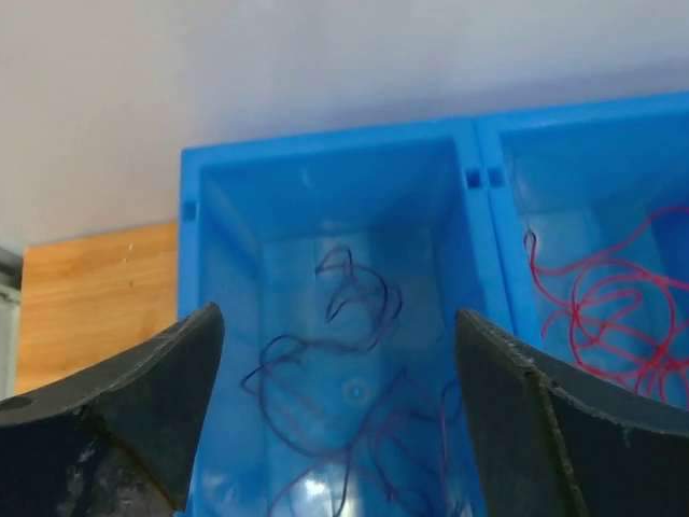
How far away does point (338,98) sit from the point where this was shot?
A) 26 centimeters
B) 14 centimeters
A
Estimate the true distance between point (377,488) and point (187,59).
A) 52 centimeters
B) 26 centimeters
B
Which one is more in the foreground, point (305,279) or point (478,92)?
A) point (478,92)
B) point (305,279)
A
Determine whether point (365,341) is located at a distance greater than 16 centimeters from the camera.
A) No
B) Yes
B
Of the two, point (187,59) and point (377,488), which is closest to the camera?
A) point (187,59)
B) point (377,488)
A
Distance of point (338,98) relative to point (478,92)?
A) 4 centimeters
B) 17 centimeters
C) 8 centimeters
C
distance camera point (323,99)
A) 26 centimeters
B) 50 centimeters
A
